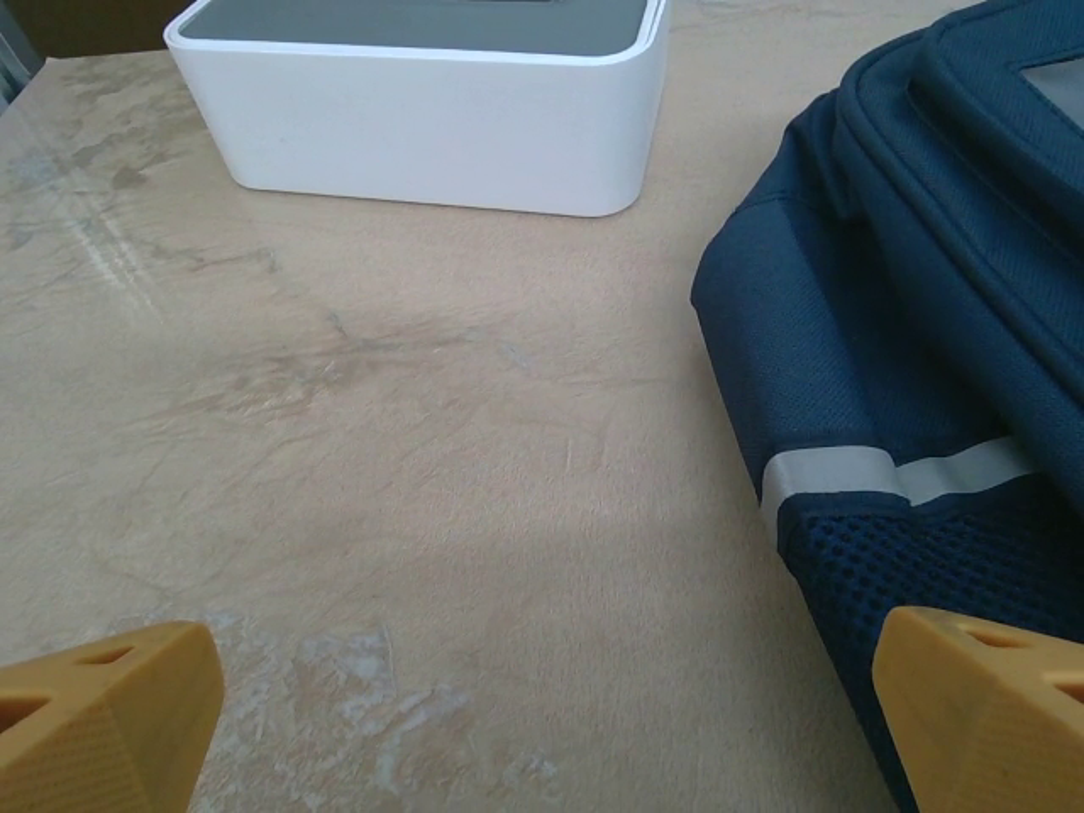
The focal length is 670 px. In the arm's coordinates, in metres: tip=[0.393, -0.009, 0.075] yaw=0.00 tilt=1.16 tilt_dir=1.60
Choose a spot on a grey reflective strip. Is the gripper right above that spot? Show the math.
Grey reflective strip: pixel (890, 480)
Going straight down, the gripper lands at: (565, 755)
Gap right in the picture ~ 0.067 m
Gap up in the picture ~ 0.041 m
Picture right, in the arm's axes = (cos(yaw), sin(yaw)) = (cos(0.00), sin(0.00)) = (1.000, 0.000)
Picture up, in the arm's axes = (-sin(yaw), cos(yaw)) = (0.000, 1.000)
Move = gap right * picture right + gap up * picture up = 0.067 * (1.000, 0.000) + 0.041 * (0.000, 1.000) = (0.067, 0.041) m
Target = tip + move = (0.393, -0.009) + (0.067, 0.041) = (0.460, 0.032) m
Length of the move = sqrt(0.067**2 + 0.041**2) = 0.079 m
Lined up (within 0.02 m)? 0.079 >= 0.02, so no
